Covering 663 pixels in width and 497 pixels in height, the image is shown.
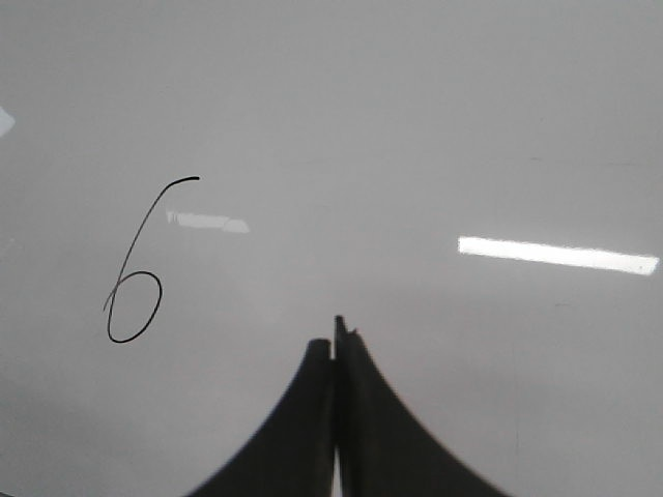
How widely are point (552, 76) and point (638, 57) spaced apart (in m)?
0.054

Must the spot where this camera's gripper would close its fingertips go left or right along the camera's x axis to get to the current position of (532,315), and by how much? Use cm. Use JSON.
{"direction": "right", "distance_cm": 13.6}

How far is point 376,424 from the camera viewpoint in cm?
7.8

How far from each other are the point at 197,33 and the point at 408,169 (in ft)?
0.784

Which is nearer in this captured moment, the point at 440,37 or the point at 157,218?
the point at 440,37

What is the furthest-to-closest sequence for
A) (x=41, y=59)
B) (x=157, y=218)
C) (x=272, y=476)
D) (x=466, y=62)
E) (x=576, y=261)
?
(x=41, y=59) > (x=157, y=218) > (x=466, y=62) > (x=576, y=261) > (x=272, y=476)

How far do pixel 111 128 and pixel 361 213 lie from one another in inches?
10.33

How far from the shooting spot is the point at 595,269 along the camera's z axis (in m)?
0.341

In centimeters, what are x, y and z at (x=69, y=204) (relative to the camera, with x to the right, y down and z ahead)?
(-24.8, -3.1, 49.3)

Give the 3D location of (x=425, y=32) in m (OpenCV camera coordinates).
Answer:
(0.075, -0.159, 0.399)

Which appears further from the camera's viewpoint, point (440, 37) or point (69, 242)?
point (69, 242)

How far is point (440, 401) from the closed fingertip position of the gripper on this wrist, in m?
0.269

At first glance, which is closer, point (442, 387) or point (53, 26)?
point (442, 387)

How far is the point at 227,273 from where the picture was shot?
0.430m

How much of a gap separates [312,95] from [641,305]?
0.932ft

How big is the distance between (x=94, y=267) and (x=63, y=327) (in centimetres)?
6.3

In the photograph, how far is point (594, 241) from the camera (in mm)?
343

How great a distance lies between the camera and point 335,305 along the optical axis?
15.55 inches

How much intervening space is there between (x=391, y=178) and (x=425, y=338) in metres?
0.123

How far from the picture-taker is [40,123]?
51.7 centimetres

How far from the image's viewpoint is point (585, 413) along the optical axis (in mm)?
331

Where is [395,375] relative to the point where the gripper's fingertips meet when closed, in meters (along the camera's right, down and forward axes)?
(0.046, 0.069, 0.256)

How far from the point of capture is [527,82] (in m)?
0.370

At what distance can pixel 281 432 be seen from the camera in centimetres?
7.7

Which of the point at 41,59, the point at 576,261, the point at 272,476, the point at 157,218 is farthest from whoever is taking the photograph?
the point at 41,59

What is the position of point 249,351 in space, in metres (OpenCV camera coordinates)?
(-0.064, 0.093, 0.413)

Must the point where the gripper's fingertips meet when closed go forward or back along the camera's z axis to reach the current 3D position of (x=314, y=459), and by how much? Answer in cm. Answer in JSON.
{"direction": "back", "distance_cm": 4.7}
